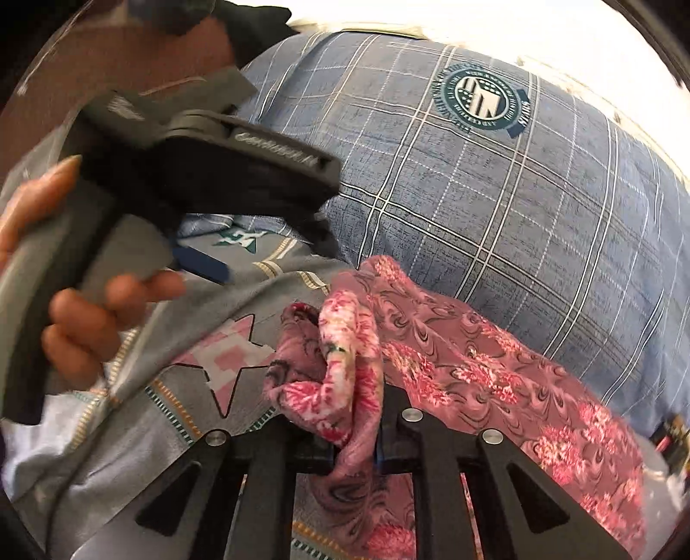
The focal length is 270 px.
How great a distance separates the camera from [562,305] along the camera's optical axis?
0.822 feet

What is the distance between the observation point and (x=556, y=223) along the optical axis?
244 mm

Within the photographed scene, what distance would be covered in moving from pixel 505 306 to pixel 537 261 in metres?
0.07

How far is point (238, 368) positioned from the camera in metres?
0.17

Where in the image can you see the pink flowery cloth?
(475, 365)

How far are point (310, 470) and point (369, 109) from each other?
387mm

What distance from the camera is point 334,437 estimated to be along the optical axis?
6.9cm

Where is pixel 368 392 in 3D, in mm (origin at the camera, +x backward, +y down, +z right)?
(-80, 32, 7)

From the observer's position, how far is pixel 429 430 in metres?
0.07

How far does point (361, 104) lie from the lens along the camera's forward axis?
0.998 feet

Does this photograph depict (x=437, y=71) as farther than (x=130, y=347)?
Yes

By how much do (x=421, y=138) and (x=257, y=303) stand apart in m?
0.28

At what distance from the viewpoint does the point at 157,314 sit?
0.582 ft

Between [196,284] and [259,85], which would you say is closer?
[196,284]

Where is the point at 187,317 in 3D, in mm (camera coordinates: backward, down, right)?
(-188, 21, -129)

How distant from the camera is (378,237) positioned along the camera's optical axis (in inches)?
12.55

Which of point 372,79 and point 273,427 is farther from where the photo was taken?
point 372,79

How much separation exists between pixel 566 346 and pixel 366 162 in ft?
1.17
